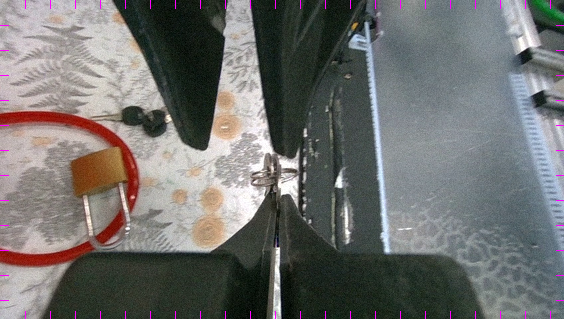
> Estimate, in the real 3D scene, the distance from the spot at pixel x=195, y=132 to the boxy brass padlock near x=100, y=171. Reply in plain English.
The spot at pixel x=195, y=132 and the boxy brass padlock near x=100, y=171 are 27.1 centimeters apart.
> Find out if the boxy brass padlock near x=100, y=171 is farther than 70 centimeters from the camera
No
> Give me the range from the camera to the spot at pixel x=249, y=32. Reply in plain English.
The spot at pixel x=249, y=32 is at a depth of 46.9 centimeters.
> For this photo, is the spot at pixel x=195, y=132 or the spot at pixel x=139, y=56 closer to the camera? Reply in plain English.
Between the spot at pixel x=139, y=56 and the spot at pixel x=195, y=132, the nearer to the camera turns out to be the spot at pixel x=195, y=132.
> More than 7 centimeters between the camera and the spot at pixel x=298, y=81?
Yes
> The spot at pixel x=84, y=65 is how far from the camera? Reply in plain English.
The depth of the spot at pixel x=84, y=65 is 38.0 centimeters.
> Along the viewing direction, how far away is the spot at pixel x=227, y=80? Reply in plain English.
Measured from the camera, the spot at pixel x=227, y=80 is 42.9 centimeters away.
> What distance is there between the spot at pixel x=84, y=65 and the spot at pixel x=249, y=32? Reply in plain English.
As the crow flies, the spot at pixel x=84, y=65 to the spot at pixel x=249, y=32 is 24.4 centimeters.
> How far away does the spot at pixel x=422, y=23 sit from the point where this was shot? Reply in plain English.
The depth of the spot at pixel x=422, y=23 is 58.8 centimeters.
